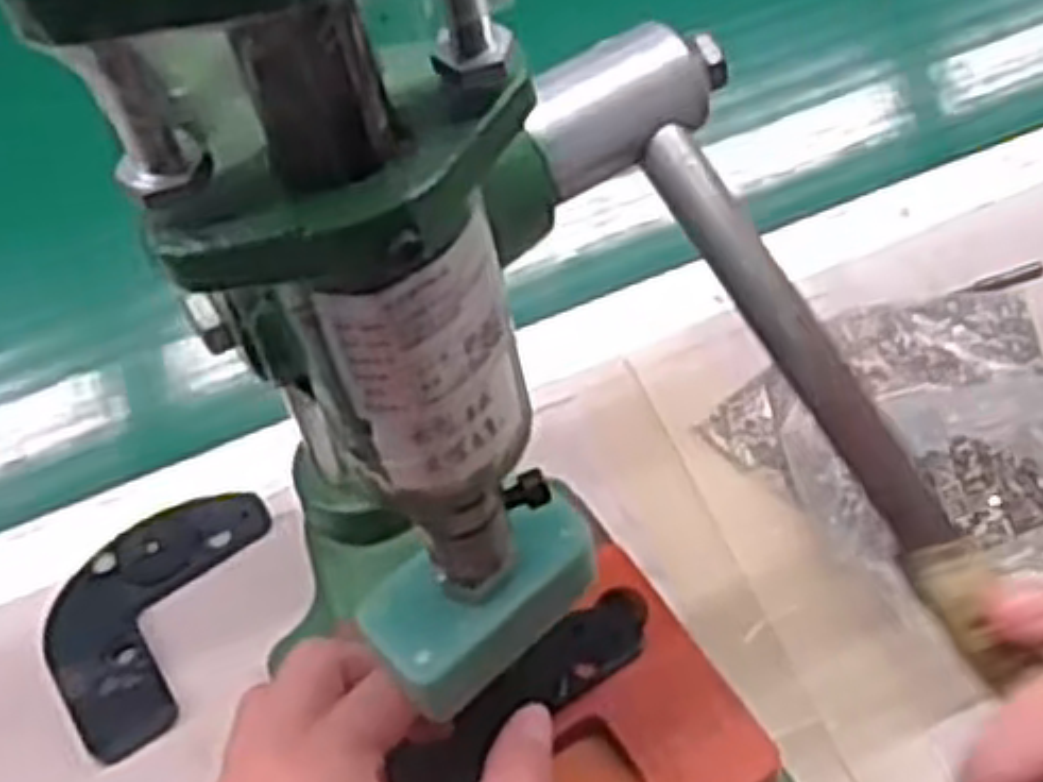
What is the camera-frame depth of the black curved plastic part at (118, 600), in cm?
49.2
